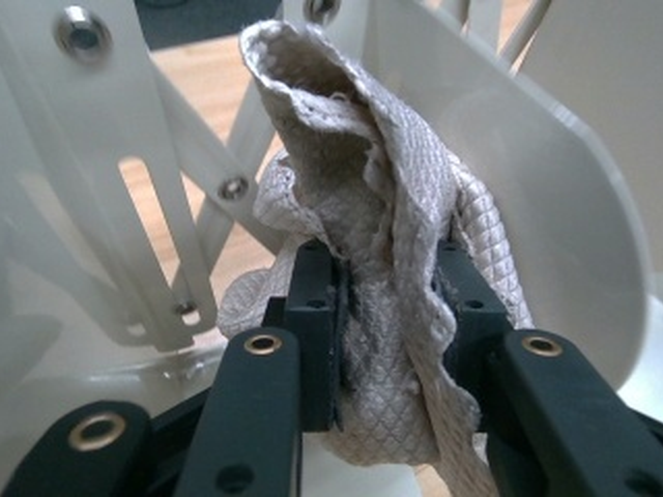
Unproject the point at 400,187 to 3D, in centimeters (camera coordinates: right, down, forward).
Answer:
(1.3, -1.1, 8.3)

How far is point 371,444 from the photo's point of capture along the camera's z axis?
0.085m

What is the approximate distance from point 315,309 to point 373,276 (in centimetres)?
1.9

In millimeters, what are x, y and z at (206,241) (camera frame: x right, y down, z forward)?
(-44, -3, 157)

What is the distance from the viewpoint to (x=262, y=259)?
238mm

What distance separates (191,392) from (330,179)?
0.139m

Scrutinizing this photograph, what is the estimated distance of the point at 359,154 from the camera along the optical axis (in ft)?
0.306

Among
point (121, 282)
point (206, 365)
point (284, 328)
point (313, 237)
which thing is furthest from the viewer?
point (206, 365)

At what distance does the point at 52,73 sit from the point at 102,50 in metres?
0.011

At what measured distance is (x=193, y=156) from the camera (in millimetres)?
126

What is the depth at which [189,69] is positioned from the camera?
12.82 inches

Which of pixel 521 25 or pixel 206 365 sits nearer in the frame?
pixel 521 25

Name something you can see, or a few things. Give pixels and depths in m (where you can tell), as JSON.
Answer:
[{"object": "curved plate", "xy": [564, 226]}, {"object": "bunched-up beige quilted cloth", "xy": [380, 218], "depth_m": 0.093}]

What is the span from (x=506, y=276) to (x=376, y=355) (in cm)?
3.8

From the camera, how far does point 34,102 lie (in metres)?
0.095

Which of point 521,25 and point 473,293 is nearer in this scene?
point 473,293

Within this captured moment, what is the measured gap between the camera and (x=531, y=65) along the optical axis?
0.177 meters

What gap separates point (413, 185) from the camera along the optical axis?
8.3 centimetres
